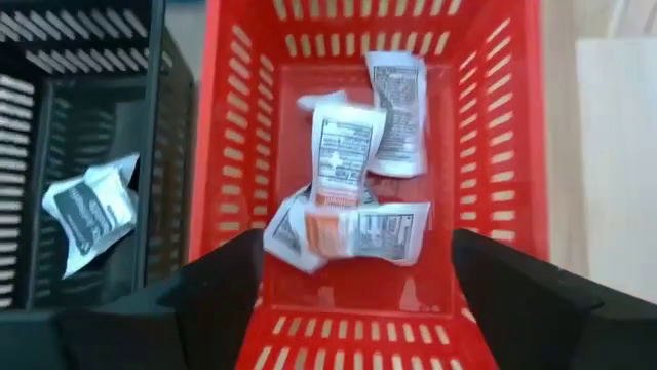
Could you work out how far sideways the hand must move to line up with the red tray located at column 502, row 154? -> 2.1 inches right, approximately.
Wrist camera view: which way, up or down, to aim the gripper at the red tray located at column 502, row 154? -> Go up to aim at the red tray located at column 502, row 154.
is the gripper right of the black tray located at column 154, row 154 -> Yep
The gripper needs to line up with the single crumpled packet located at column 89, row 210; what side-to-side move does that take? -> That's 5.3 inches left.
Would moving the gripper 4 inches in its pointing direction leave it still before the single crumpled packet located at column 89, row 210? -> Nope
What's the range from the camera to the red tray located at column 502, row 154? -> It's 4.7 inches away.
